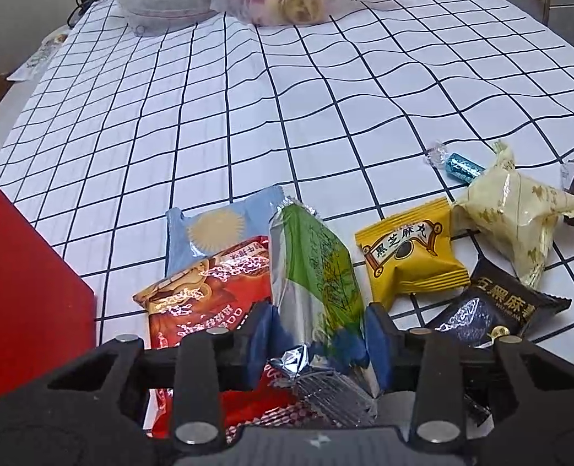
Let me know the depth of the light blue packet at 212,225. Report lengths in cm. Tell me briefly.
About 25.3 centimetres.
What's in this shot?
A gripper with blue fingertips is at a green and silver wrapper, with assorted snack packets around it on a white cloth with a black grid.
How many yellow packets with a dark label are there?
There is one.
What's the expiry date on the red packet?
Can't tell from the photo.
